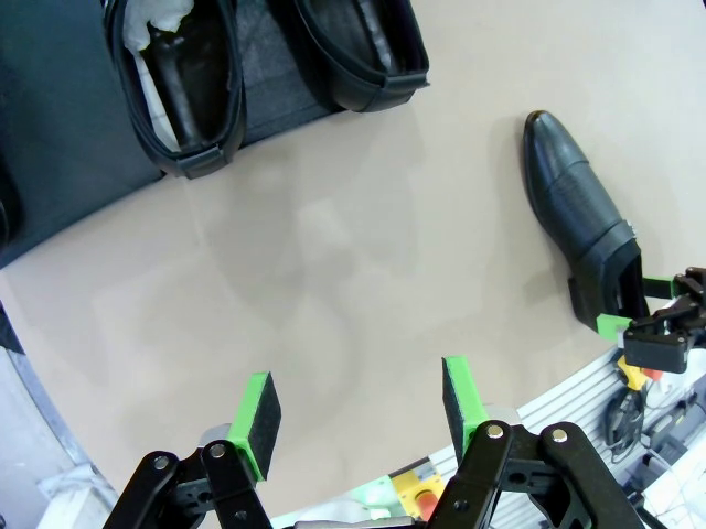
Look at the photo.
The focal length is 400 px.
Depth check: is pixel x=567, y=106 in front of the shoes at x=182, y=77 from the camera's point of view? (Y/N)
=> N
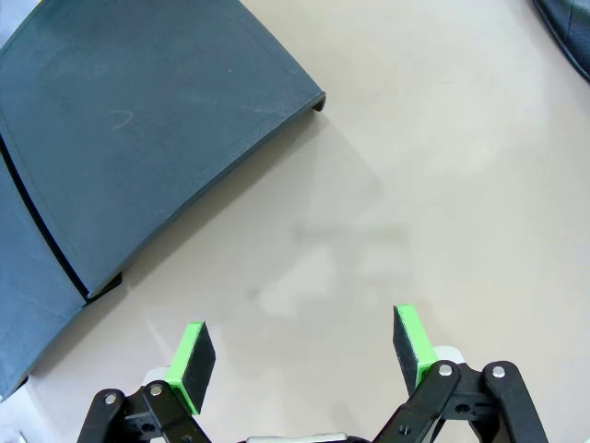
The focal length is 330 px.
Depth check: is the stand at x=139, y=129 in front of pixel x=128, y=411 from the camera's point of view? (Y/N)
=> N
